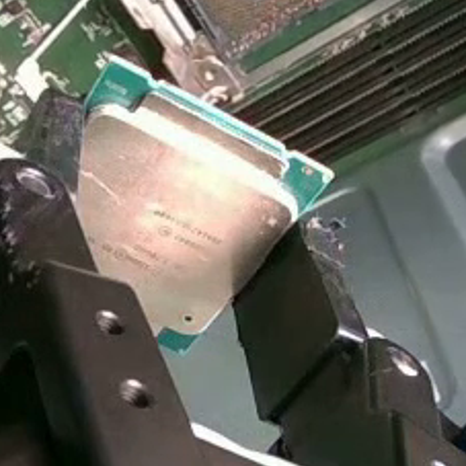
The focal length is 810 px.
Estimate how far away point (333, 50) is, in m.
0.287
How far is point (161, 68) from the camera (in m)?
0.292
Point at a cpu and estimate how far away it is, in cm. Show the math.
Location: (189, 216)
Edges: (85, 116), (257, 265)
Apparent size = √((257 − 85)² + (265 − 116)²) = 228 px
Physical size ≈ 4.2 cm
Depth = focal length × physical size ÷ apparent size = 810 × 4.2 ÷ 228 = 14.9 cm
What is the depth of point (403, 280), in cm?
26.2
